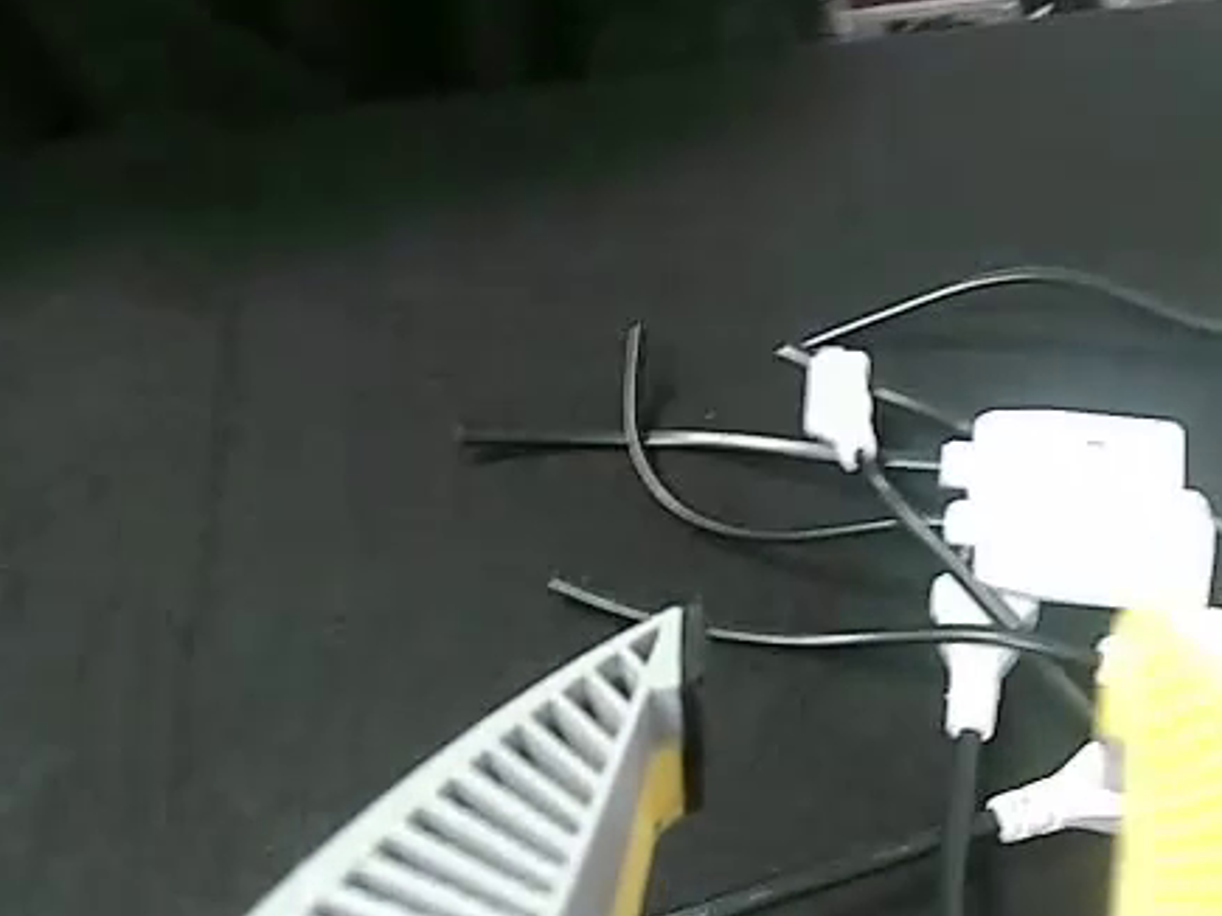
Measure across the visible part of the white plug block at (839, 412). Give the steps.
Physical size ≈ 3.1 cm
Endpoints: (839, 347), (839, 465)
Apparent size = 465 − 347 = 118 px
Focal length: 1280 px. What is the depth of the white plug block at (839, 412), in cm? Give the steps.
Distance = focal length × physical size / apparent size = 1280 × 3.1 / 118 = 33.6 cm
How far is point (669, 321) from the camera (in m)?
0.370
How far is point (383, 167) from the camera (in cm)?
41.7
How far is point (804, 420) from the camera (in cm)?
34.4
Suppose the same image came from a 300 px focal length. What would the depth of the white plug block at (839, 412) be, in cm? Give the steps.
Distance = focal length × physical size / apparent size = 300 × 3.1 / 118 = 7.9 cm
